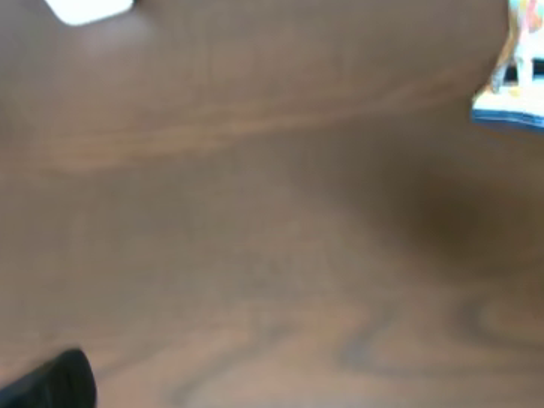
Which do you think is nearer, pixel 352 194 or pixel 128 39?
pixel 352 194

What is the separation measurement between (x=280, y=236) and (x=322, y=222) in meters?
0.04

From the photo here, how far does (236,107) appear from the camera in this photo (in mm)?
486

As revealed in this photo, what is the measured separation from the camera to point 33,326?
0.44m

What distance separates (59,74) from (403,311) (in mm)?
440

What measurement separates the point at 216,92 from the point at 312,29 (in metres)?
0.12

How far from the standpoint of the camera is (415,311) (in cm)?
37.2

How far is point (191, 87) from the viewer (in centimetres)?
50.7

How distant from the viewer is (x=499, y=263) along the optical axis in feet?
1.22

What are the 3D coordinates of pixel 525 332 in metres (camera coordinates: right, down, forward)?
(0.191, 0.097, 0.347)

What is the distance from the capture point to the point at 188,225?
447mm

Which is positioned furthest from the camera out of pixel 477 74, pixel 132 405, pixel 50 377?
pixel 477 74

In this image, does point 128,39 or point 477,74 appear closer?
point 477,74

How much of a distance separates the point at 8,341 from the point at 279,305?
237 millimetres

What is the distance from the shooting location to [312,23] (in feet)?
1.67

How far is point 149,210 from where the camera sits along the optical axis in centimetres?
46.2

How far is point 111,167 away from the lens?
1.609ft

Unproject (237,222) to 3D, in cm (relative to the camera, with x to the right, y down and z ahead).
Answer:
(-2.9, 1.6, 43.8)

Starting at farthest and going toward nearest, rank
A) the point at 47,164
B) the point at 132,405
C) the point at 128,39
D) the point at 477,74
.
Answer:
1. the point at 128,39
2. the point at 47,164
3. the point at 477,74
4. the point at 132,405

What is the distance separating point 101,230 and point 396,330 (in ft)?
0.92

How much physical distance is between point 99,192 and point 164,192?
65 millimetres

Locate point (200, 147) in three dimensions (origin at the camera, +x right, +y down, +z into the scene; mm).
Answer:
(-67, -54, 477)

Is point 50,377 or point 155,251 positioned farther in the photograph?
point 155,251
